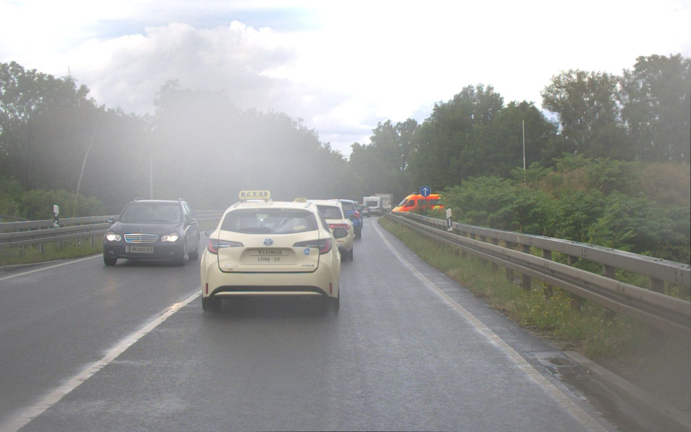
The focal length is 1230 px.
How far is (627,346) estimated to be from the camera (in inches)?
476

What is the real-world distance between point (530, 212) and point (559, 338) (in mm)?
41174

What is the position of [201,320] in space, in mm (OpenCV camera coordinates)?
(-1738, 1321, 15064)

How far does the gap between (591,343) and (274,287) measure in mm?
3827

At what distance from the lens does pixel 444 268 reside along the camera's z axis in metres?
27.0

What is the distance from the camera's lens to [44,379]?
33.8 ft

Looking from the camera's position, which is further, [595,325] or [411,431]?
[595,325]

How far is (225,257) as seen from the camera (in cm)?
1478

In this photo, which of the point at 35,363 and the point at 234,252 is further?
the point at 234,252

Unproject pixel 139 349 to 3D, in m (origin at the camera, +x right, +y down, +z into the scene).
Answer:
(-2.02, 1.36, 12.24)

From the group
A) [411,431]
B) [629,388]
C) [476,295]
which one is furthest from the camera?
[476,295]

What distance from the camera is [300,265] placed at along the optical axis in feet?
48.4

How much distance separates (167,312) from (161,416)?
24.3ft

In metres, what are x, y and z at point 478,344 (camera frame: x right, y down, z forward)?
(1.41, 1.37, 12.85)

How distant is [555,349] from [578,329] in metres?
1.24

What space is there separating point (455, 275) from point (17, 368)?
14765mm

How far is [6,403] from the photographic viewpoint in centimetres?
900

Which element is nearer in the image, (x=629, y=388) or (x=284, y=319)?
(x=629, y=388)

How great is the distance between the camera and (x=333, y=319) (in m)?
15.3

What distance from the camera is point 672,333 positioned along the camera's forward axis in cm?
1019

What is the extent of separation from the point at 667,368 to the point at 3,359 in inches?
238

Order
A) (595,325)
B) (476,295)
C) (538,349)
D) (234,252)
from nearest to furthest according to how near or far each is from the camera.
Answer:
(538,349)
(595,325)
(234,252)
(476,295)

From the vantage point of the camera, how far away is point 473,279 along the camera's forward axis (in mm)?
22057
